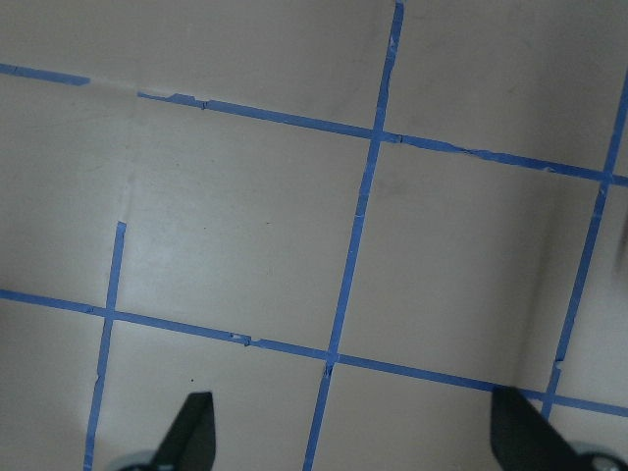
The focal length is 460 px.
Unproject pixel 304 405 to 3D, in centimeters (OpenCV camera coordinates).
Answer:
(-1.2, 18.6, 50.1)

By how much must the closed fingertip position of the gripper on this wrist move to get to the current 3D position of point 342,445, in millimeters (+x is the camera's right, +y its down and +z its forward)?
(18, 174, 344)

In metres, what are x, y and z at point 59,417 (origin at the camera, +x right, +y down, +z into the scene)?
(-0.285, 0.202, 0.507)

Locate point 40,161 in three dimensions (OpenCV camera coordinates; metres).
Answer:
(-0.287, -0.079, 0.475)

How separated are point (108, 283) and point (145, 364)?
0.097m

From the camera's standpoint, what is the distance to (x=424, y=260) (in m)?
0.478

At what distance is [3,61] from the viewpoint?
1.536 ft

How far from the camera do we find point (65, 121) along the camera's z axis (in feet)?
1.544

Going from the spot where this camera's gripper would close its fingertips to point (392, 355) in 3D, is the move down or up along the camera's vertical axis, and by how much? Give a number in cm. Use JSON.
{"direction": "down", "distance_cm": 7.0}

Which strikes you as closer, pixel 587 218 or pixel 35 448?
pixel 587 218

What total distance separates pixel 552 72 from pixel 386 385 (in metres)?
0.363

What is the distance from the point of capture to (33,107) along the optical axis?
1.544 feet

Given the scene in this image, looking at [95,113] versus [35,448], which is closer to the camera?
[95,113]

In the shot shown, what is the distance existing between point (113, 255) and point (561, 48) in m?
0.502

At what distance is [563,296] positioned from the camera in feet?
1.561

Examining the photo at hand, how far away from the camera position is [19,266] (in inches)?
19.19

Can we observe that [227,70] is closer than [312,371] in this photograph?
Yes

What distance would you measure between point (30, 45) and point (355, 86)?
1.101 ft

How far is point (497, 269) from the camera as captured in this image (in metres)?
0.475

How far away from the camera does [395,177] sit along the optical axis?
0.469 m

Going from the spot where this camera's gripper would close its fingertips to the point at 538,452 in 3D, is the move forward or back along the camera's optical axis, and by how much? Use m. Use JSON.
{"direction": "back", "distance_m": 0.046}

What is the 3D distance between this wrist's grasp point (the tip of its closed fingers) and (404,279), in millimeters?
331

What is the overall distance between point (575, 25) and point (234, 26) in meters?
0.336

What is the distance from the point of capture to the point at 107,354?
49.8 cm

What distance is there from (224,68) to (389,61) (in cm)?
16.6
